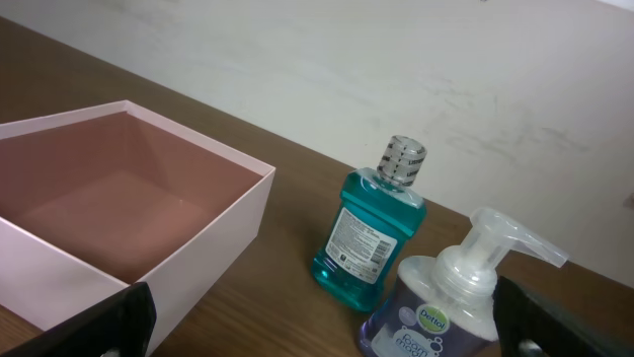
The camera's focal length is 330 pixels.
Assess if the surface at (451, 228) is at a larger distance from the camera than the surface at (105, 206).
yes

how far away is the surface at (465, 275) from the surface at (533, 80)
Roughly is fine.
419 millimeters

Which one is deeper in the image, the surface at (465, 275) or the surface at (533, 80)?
the surface at (533, 80)

